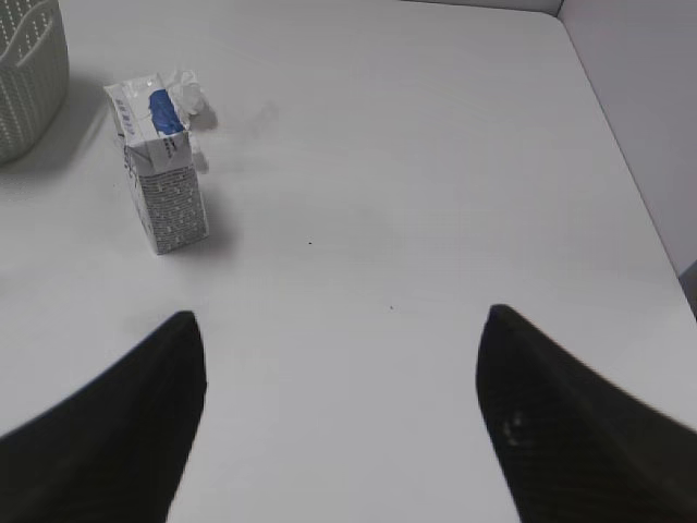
how should the end effector move to reach the basket @ (33, 35), relative to itself
Reply in plain English.
The fingertips need to go 22.2 centimetres left, 4.8 centimetres up and 32.7 centimetres forward.

